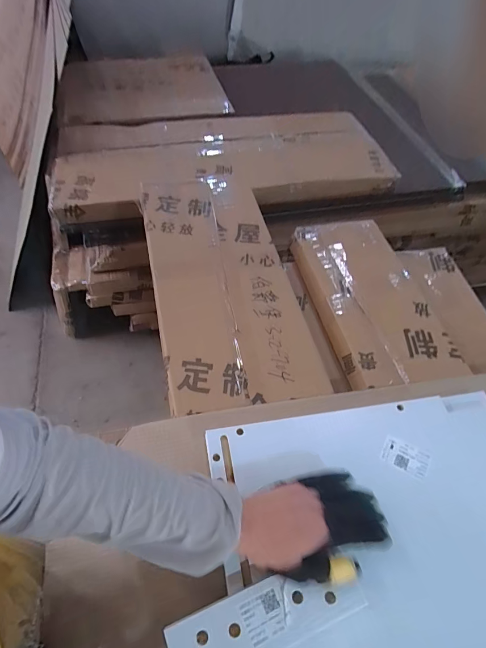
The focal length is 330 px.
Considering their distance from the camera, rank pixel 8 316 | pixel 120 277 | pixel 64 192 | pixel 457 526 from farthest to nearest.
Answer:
pixel 8 316 → pixel 120 277 → pixel 64 192 → pixel 457 526

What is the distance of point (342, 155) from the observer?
1.329 metres

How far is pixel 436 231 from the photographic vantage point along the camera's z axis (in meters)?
1.485

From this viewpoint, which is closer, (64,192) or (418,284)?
(418,284)

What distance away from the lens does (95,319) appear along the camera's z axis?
4.795ft

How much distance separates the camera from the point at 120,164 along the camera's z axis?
111.9 centimetres

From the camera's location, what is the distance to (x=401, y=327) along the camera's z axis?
0.600 meters

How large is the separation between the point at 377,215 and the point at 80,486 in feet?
4.594

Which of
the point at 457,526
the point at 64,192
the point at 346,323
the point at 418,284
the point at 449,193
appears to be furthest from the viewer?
the point at 449,193

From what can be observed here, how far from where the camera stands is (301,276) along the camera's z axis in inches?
28.52

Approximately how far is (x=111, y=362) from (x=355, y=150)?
126.2 cm

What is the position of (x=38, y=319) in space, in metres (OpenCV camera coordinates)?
(-0.947, -0.010, 1.499)

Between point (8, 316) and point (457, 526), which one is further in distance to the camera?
point (8, 316)

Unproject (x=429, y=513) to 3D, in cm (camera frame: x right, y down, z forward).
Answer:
(22.6, 23.2, 38.6)

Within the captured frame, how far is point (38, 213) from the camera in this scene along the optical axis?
1294 mm

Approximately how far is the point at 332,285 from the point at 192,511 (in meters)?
0.492

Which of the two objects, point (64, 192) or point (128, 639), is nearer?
point (128, 639)

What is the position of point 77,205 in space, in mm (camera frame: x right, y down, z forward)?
(-476, -330, 982)

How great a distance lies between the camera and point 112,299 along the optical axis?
4.170 ft

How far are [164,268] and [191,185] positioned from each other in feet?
0.784

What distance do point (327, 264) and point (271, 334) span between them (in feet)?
0.672

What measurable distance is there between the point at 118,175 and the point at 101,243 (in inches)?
8.43

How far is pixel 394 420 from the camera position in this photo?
44.8 cm
